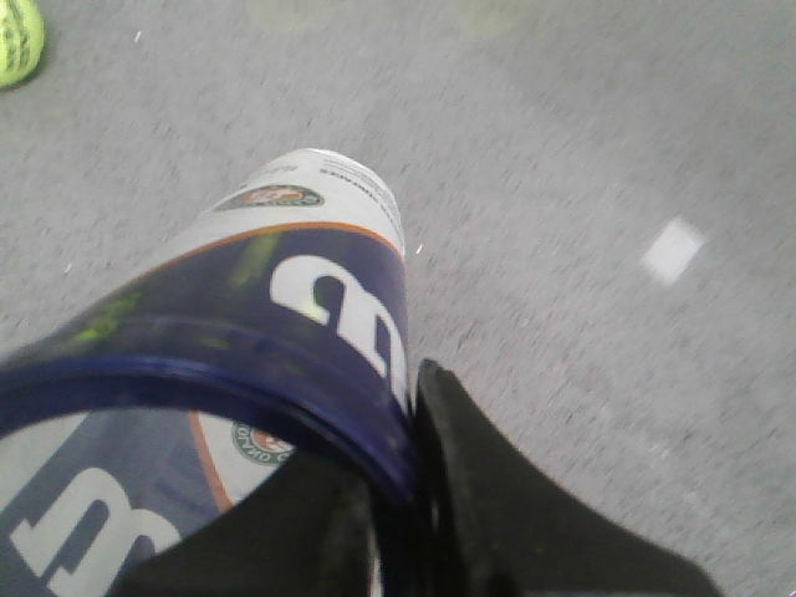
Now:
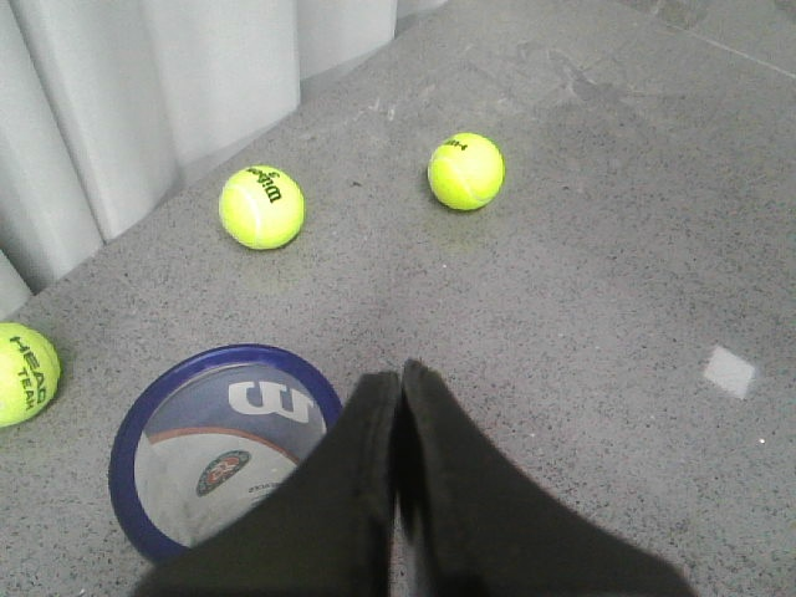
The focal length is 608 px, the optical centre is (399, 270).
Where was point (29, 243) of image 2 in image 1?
out of view
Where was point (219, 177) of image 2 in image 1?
out of view
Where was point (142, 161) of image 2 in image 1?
out of view
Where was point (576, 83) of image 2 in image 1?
out of view
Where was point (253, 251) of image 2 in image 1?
out of view
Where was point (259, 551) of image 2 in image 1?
on the gripper
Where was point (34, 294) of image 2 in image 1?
out of view
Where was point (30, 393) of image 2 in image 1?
[13, 50]
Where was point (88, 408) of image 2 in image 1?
[75, 92]
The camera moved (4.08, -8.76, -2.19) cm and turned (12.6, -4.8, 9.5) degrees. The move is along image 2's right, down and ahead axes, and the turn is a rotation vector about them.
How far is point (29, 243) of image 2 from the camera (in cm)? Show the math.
In image 1: out of view, so can't triangulate
Depth by eye ~ 46.6 cm
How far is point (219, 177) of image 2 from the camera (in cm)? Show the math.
In image 1: out of view, so can't triangulate
Depth by eye ~ 56.9 cm
